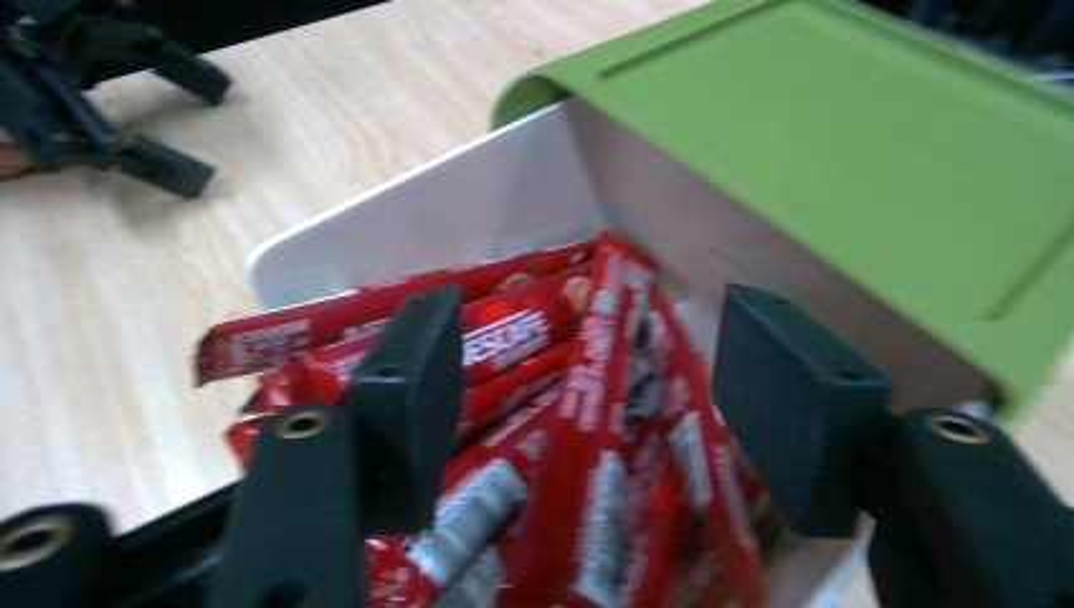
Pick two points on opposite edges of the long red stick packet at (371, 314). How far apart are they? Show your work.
True size ≈ 12.9 cm
Edge pixels: (195, 358), (581, 262)
Size in the image = √((581 - 195)² + (358 - 262)²) = 398 px
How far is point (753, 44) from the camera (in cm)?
18.4
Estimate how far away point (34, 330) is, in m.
0.256
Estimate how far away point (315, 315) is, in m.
0.148
